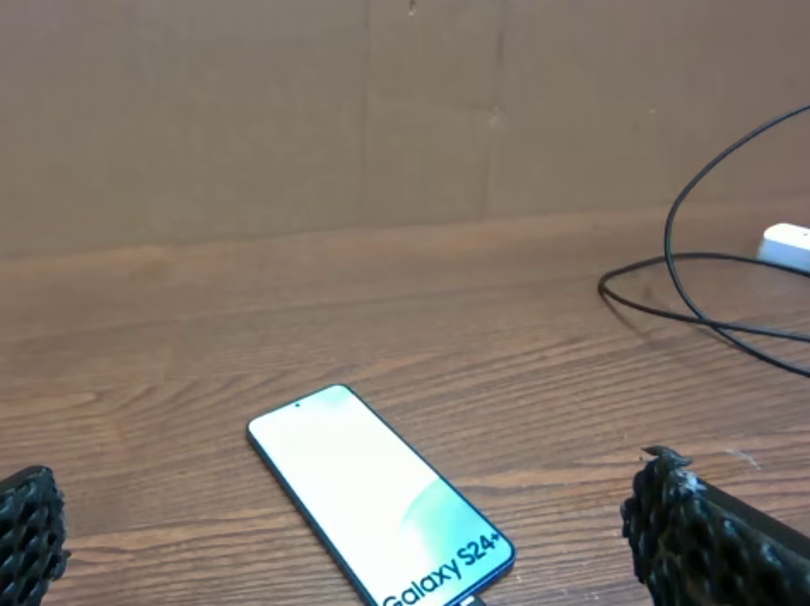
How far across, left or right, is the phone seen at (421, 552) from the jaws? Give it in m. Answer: 0.04 right
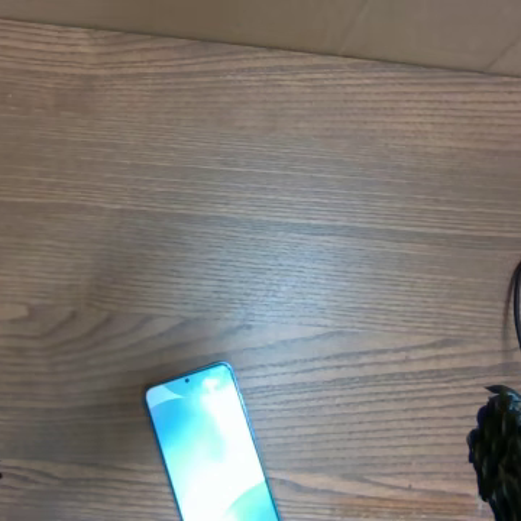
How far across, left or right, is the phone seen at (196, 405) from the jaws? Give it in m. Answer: 0.02 left
